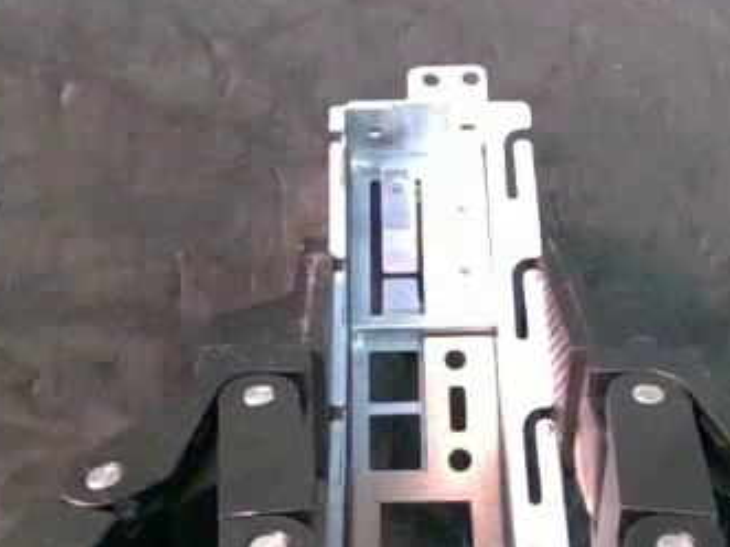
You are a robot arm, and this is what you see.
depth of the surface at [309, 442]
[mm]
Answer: 110 mm
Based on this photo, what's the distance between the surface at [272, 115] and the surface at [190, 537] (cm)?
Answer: 8.9 cm
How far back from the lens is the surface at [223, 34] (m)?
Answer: 0.180 m
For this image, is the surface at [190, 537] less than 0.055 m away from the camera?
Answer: No
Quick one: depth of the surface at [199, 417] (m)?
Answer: 0.118 m
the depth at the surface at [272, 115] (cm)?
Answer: 17.8 cm
